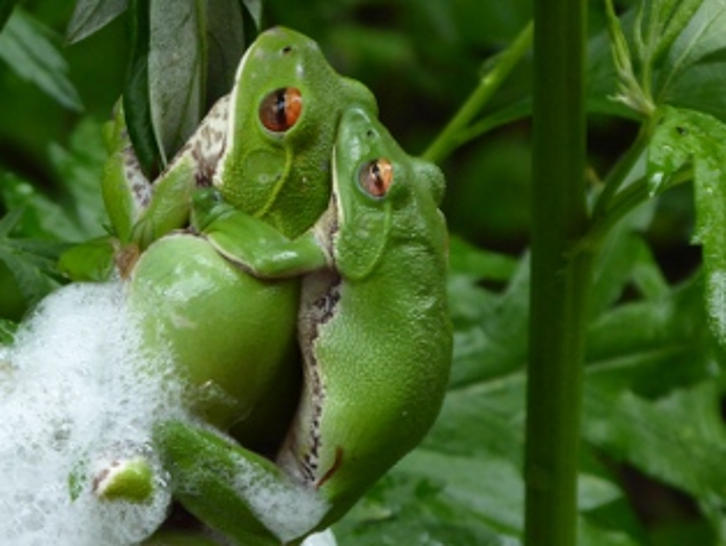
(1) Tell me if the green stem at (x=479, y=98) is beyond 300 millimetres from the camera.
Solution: yes
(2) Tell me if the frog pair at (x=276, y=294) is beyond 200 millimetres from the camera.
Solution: yes
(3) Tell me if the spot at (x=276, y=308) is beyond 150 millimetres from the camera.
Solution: yes
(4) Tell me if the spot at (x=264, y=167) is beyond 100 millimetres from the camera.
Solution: yes
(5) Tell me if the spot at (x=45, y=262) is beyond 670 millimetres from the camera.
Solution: no
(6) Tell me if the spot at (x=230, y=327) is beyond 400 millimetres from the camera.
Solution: no
